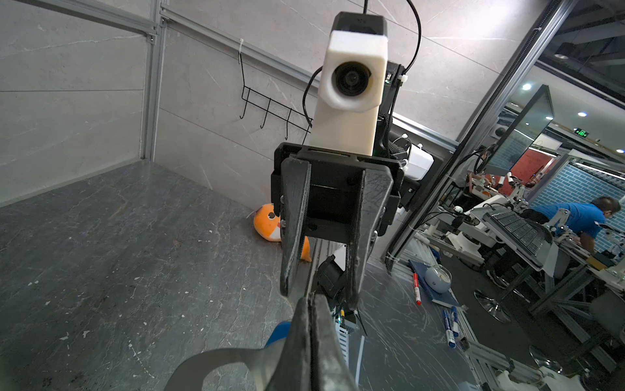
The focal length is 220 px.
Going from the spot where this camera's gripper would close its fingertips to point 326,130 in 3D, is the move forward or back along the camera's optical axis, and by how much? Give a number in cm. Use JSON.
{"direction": "forward", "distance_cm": 6.8}

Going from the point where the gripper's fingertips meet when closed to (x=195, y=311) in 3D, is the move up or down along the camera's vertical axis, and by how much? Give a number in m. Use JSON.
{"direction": "down", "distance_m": 0.199}

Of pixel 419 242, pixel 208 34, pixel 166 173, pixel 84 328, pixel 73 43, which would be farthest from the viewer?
pixel 419 242

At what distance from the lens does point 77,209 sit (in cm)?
54.5

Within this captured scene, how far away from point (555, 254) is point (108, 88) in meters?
1.37

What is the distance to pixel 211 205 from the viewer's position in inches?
29.59

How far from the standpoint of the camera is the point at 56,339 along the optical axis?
0.35 metres

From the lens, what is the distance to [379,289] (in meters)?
0.73

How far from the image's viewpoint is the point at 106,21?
0.57 meters

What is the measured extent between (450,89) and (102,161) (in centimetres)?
110.5

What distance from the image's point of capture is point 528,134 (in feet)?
1.93

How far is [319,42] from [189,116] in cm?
52.3

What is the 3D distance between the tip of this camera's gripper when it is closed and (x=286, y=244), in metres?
0.03

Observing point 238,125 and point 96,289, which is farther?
point 238,125

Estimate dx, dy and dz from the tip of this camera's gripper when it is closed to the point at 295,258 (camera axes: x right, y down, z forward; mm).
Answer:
(-8, -16, 18)

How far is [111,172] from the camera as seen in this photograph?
69.6 centimetres

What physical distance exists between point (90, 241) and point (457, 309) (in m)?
1.11

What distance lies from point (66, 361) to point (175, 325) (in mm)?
143

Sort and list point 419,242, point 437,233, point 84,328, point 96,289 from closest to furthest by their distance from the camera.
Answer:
1. point 84,328
2. point 96,289
3. point 419,242
4. point 437,233

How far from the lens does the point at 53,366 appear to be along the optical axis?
326 mm

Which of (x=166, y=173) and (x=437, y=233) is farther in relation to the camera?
(x=437, y=233)

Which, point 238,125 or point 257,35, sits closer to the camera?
point 257,35

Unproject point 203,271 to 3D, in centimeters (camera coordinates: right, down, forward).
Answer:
(-27.1, 19.9, 54.2)

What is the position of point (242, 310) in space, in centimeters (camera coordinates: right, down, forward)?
(-16.1, 26.8, 50.2)

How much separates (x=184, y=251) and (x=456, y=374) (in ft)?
2.55

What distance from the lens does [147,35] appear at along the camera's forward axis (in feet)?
2.25

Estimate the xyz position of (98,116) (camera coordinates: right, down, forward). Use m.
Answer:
(-0.629, -0.187, 0.642)
